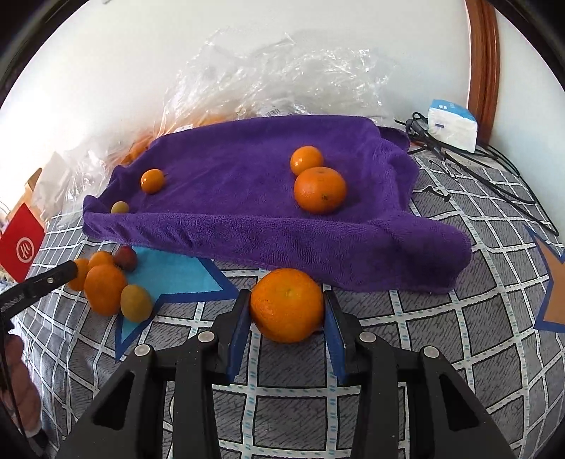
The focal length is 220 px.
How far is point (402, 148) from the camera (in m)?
0.229
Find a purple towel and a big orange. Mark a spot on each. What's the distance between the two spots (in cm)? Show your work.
Purple towel: pixel (246, 219), depth ≈ 12.8 cm
Big orange: pixel (286, 304), depth ≈ 9.9 cm
Difference across the image ≈ 4.8 cm
Depth difference = 12.8 − 9.9 = 2.9 cm
Straight-line distance = √(difference across the image² + depth difference²) = √(4.8² + 2.9²) = 5.6 cm
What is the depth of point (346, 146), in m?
0.240
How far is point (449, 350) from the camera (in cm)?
8.8
